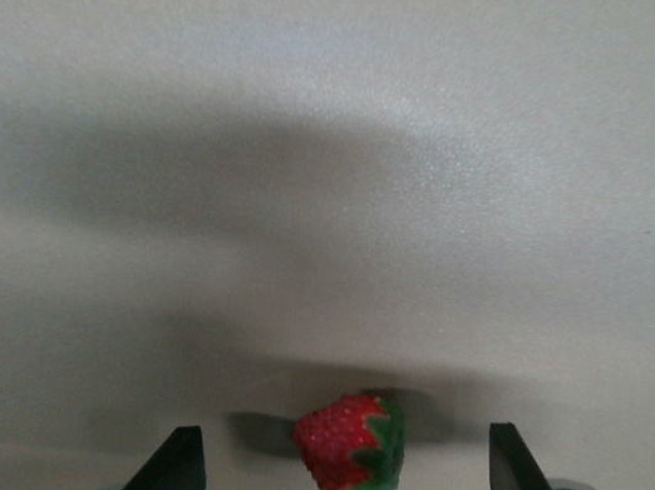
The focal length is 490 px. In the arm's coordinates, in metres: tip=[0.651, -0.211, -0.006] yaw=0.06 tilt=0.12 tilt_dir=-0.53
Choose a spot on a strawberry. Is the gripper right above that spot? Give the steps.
Strawberry: at (349, 441)
Going straight down, the gripper lands at: (347, 435)
Gap right in the image ≈ 0.000 m
Gap up in the image ≈ 0.010 m
Image right, in the arm's axes = (cos(yaw), sin(yaw)) = (cos(0.06), sin(0.06)) = (0.998, 0.060)
Image up, in the arm's axes = (-sin(yaw), cos(yaw)) = (-0.060, 0.998)
Move = gap right × image right + gap up × image up = 0.000 × (0.998, 0.060) + 0.010 × (-0.060, 0.998) = (-0.001, 0.010) m
Target = tip + move = (0.651, -0.211) + (-0.001, 0.010) = (0.650, -0.201) m
Distance to move = √((-0.001)² + 0.010²) = 0.010 m
Lined up (within 0.02 m)? 0.010 < 0.02, so yes
